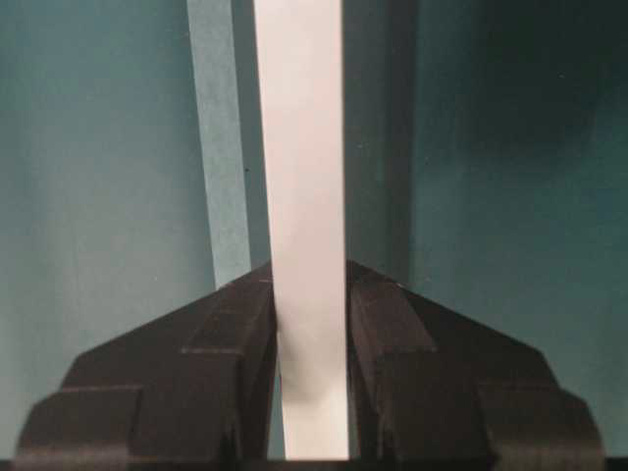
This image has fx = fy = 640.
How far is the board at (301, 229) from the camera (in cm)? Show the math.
Real size ~ 1.5 cm
Edge pixels: (269, 230), (344, 229)
Size in the image = sqrt((344 - 269)**2 + (230 - 229)**2) = 75 px
Distance from the camera = focal length * real size / size in the image = 640 * 1.5 / 75 = 12.8 cm
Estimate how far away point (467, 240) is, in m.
0.201
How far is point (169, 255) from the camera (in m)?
0.207
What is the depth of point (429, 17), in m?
0.175
